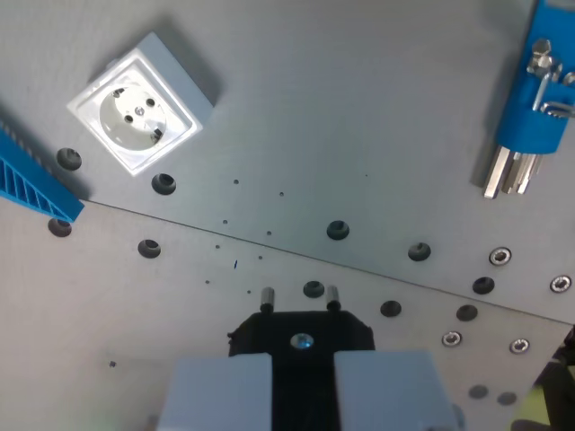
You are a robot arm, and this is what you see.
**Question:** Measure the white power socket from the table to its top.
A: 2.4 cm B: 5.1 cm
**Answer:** B: 5.1 cm

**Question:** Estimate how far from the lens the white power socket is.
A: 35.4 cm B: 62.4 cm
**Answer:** A: 35.4 cm

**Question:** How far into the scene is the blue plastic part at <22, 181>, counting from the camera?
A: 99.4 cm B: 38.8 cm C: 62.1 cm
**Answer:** B: 38.8 cm

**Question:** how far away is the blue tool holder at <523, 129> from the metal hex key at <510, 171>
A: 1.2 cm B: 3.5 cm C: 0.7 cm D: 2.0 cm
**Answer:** B: 3.5 cm

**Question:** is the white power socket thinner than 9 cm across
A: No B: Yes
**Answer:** B: Yes

